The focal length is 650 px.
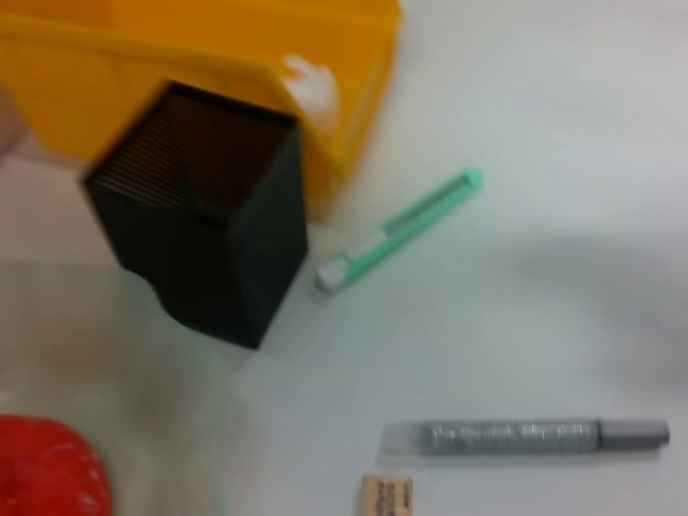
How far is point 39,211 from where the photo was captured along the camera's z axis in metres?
0.42

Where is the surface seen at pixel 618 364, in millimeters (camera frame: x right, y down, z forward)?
(150, 55, 351)

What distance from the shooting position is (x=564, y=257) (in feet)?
1.29

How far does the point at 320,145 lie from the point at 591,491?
0.21 metres

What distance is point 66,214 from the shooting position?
1.384 ft

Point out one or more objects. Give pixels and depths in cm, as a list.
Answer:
- pen holder (205, 235): 28.2 cm

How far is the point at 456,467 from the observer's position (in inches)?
12.55

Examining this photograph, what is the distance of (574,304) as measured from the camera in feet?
1.23

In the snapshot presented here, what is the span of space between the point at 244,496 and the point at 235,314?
0.09 meters

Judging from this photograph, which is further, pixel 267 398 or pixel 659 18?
pixel 659 18

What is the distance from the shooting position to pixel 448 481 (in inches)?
12.43

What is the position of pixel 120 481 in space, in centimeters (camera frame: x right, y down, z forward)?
(-10.2, 10.4, 31.3)

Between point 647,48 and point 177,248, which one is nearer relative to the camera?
point 177,248

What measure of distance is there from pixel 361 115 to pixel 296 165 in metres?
0.11

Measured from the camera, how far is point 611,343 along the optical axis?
1.176 feet

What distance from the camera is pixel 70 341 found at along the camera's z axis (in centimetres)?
33.6

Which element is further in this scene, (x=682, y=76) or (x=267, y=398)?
(x=682, y=76)

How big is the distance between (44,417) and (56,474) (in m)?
0.06
